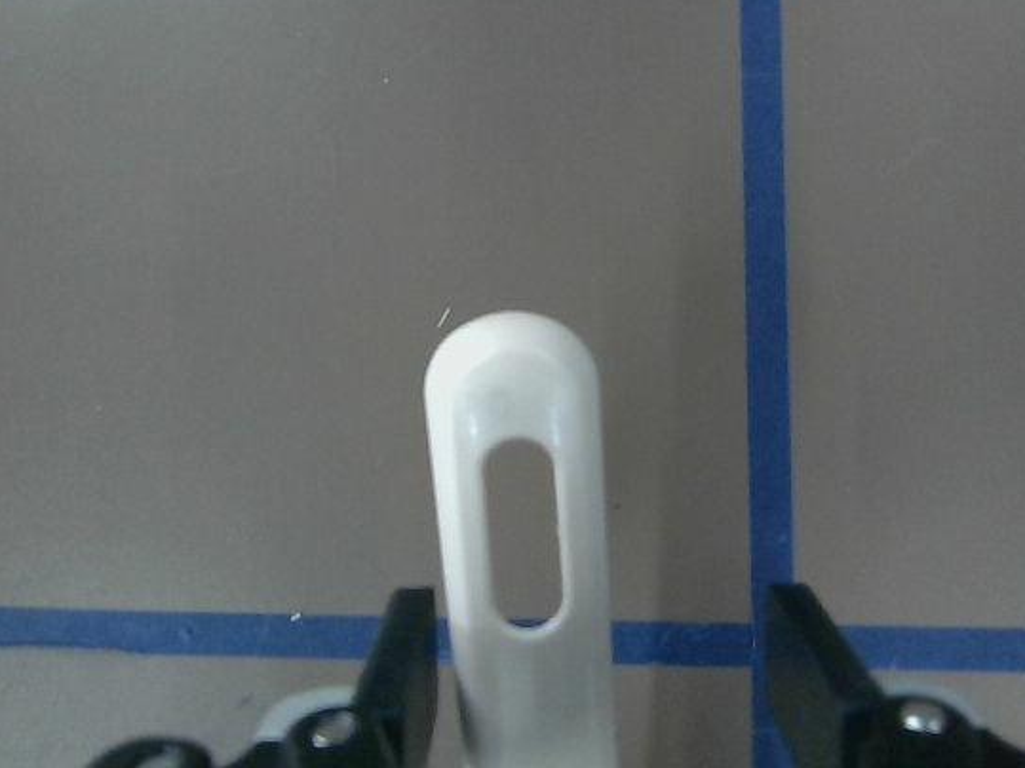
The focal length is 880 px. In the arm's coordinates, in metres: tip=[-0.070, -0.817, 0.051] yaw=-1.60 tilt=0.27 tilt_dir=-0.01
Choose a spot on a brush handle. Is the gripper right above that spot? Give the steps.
Brush handle: at (516, 523)
Spot straight below the gripper: (592, 607)
Error right in the picture ≈ -0.017 m
Error up in the picture ≈ 0.018 m
Picture right, in the arm's axes = (cos(yaw), sin(yaw)) = (cos(-1.60), sin(-1.60)) = (-0.029, -1.000)
Picture up, in the arm's axes = (-sin(yaw), cos(yaw)) = (1.000, -0.029)
Move = error right × picture right + error up × picture up = -0.017 × (-0.029, -1.000) + 0.018 × (1.000, -0.029) = (0.018, 0.016) m
Goal = tip + move = (-0.070, -0.817) + (0.018, 0.016) = (-0.052, -0.801) m
Distance to move = √(0.018² + 0.016²) = 0.024 m
Lined up (within 0.02 m)? 0.024 ≥ 0.02, so no
